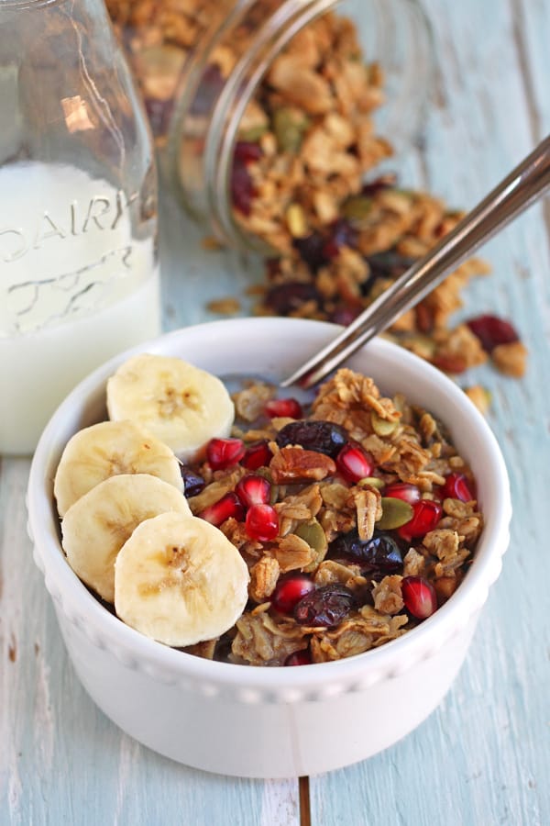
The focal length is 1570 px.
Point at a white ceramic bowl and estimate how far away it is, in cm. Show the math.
Location: (245, 693)
Endpoints: (208, 770), (377, 340)
Apparent size = √((377 − 208)² + (770 − 340)²) = 462 px
True size ≈ 10.4 cm
Distance = focal length × true size ÷ apparent size = 1570 × 10.4 ÷ 462 = 35.3 cm
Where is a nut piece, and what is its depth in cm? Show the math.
Location: (300, 465)
Endpoints: (269, 465), (335, 465)
Apparent size = 335 − 269 = 66 px
True size ≈ 1.6 cm
Distance = focal length × true size ÷ apparent size = 1570 × 1.6 ÷ 66 = 38.1 cm
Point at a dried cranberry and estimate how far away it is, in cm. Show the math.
Location: (313, 436)
Endpoints: (278, 433), (346, 440)
Apparent size = √((346 − 278)² + (440 − 433)²) = 68 px
True size ≈ 1.7 cm
Distance = focal length × true size ÷ apparent size = 1570 × 1.7 ÷ 68 = 39.2 cm
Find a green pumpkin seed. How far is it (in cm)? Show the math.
Location: (313, 541)
Endpoints: (309, 519), (317, 565)
Apparent size = √((317 − 309)² + (565 − 519)²) = 47 px
True size ≈ 1.1 cm
Distance = focal length × true size ÷ apparent size = 1570 × 1.1 ÷ 47 = 36.7 cm
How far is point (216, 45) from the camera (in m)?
0.475
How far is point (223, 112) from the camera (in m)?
0.475
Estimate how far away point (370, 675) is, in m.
0.335
